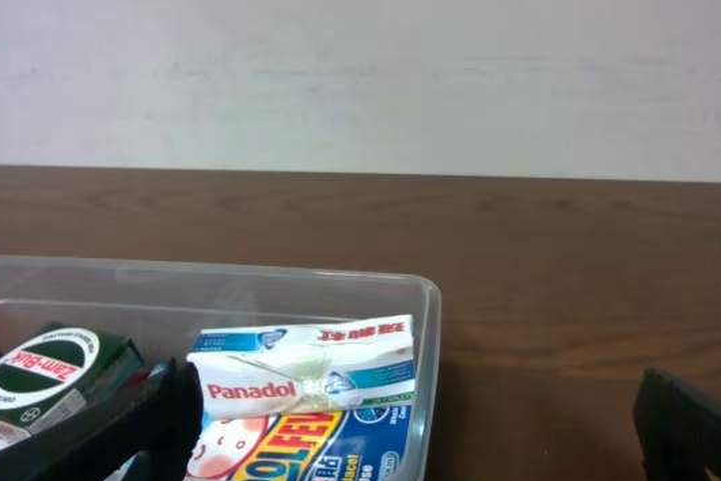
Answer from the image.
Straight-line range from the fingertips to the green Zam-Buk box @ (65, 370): 23.7 centimeters.
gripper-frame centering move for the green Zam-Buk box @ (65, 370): 18.9 centimeters to the left / 9.0 centimeters down.
